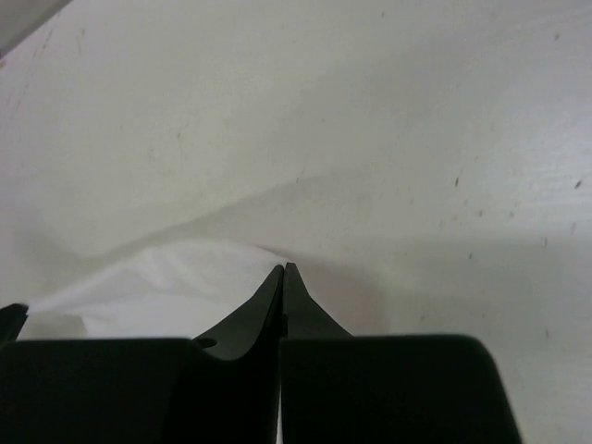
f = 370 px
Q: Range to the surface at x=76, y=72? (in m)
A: 0.423
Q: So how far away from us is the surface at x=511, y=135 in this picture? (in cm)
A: 18.0
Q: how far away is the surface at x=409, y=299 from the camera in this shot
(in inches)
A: 8.2
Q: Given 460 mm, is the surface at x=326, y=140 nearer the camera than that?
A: Yes.
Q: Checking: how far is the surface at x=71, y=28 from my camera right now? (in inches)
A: 16.9
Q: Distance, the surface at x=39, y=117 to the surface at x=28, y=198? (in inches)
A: 4.3
